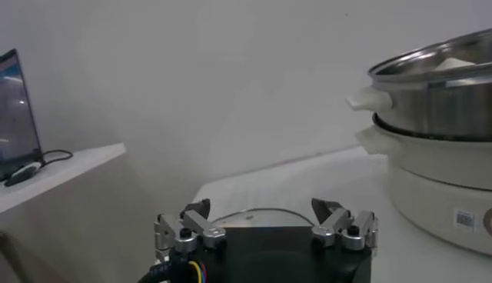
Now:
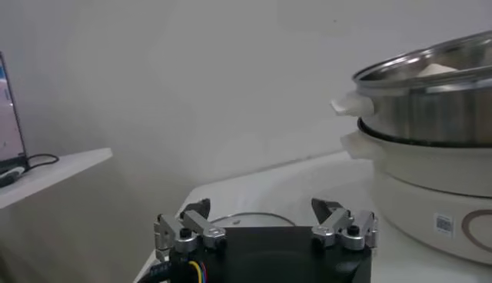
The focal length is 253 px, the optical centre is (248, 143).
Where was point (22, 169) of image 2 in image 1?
[39, 164]
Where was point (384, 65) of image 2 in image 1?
[401, 60]
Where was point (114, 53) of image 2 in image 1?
[126, 50]
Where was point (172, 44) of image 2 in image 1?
[183, 41]
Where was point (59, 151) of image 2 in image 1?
[73, 147]
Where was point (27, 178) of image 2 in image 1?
[43, 173]
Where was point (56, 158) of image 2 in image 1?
[70, 154]
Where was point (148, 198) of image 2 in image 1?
[159, 194]
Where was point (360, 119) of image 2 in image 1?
[376, 114]
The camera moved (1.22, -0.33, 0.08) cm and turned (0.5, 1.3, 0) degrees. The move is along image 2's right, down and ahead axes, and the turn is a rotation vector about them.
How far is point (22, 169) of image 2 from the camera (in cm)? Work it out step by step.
In image 1: (39, 164)
Lens distortion: small
Corrected for the turn = (39, 164) rotated by (-0.5, -1.3, 0) degrees = (29, 167)
Parallax in x = 29 - 22 = 7 px, too small to triangulate
Depth: about 44.5 cm
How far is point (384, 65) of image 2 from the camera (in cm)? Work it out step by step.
In image 1: (401, 60)
Lens distortion: small
Corrected for the turn = (401, 60) rotated by (-0.5, -1.3, 0) degrees = (393, 64)
Parallax in x = 393 - 384 = 9 px, too small to triangulate
Depth: about 41.4 cm
